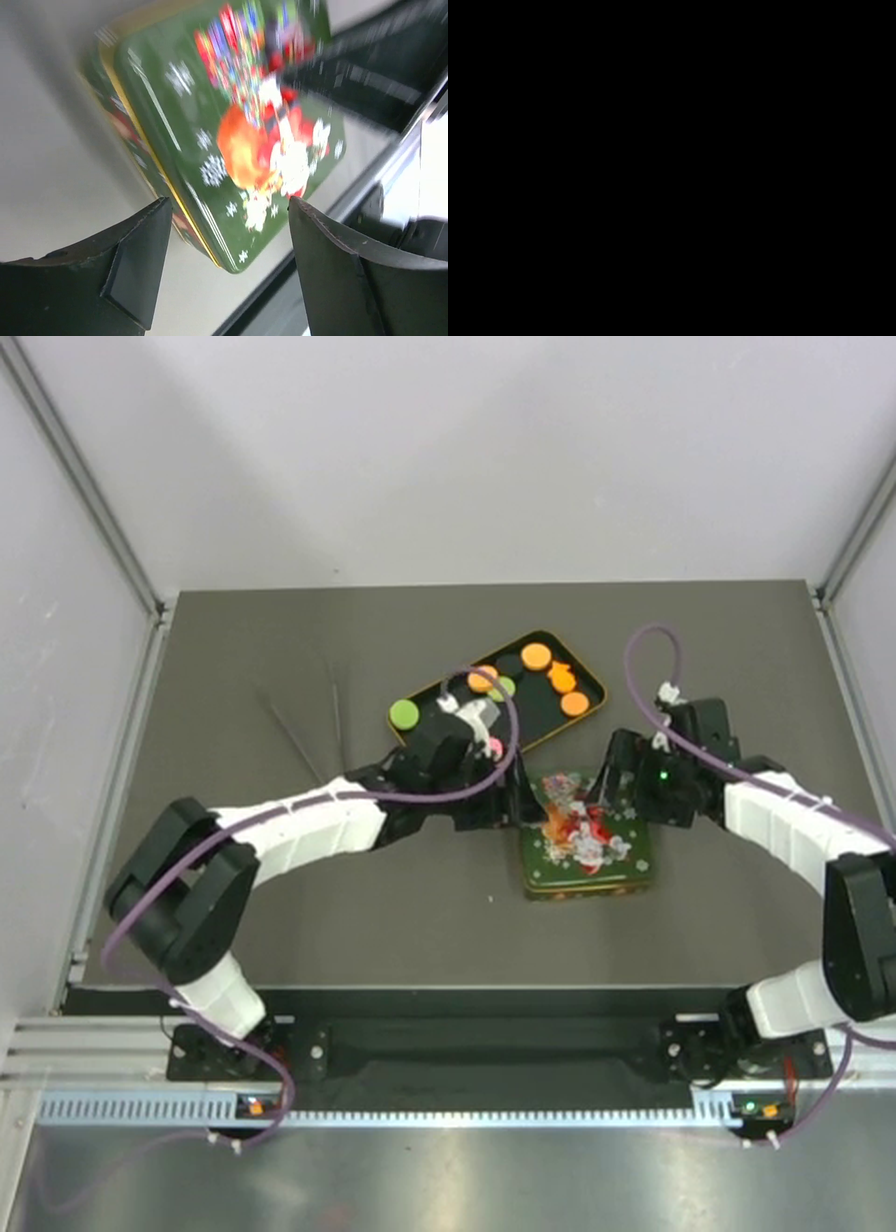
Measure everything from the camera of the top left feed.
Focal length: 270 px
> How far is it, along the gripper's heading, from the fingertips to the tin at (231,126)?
Close to 0.045 metres.
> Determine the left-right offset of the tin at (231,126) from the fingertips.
Maybe 0.001 metres to the right.
